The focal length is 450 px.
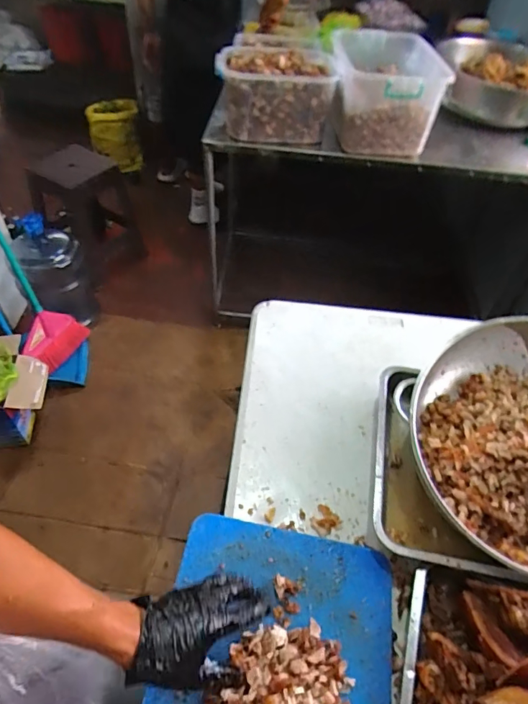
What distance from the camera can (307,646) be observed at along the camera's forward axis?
576mm

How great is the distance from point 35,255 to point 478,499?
1.565 m

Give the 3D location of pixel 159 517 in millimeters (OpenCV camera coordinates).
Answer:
(-316, 499, 1363)

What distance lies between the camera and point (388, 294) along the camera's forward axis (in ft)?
6.162

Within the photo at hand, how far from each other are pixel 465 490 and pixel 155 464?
1.039 metres

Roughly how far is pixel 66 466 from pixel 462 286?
1.634m

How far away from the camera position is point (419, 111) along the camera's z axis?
120.7 cm

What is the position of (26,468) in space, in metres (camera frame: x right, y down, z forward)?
(-0.769, 0.376, 1.458)

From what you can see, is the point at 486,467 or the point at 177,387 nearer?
the point at 486,467

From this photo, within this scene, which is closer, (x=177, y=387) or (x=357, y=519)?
(x=357, y=519)

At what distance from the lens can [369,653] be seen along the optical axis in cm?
57.9

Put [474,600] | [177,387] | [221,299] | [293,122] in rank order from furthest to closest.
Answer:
[221,299] > [177,387] > [293,122] > [474,600]

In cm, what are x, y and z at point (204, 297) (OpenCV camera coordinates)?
(-26.8, -24.5, 203.8)

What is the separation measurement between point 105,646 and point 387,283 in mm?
1678

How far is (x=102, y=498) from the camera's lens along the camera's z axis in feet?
4.680

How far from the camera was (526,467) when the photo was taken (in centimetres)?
65.2

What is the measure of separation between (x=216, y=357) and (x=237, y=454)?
3.413ft

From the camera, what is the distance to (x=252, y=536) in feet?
2.181

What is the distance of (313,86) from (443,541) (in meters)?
1.097

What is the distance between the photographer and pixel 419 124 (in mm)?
1203

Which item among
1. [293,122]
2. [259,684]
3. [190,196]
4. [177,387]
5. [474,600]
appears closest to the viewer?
[259,684]

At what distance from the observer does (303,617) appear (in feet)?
1.979

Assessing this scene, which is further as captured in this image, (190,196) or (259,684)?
(190,196)
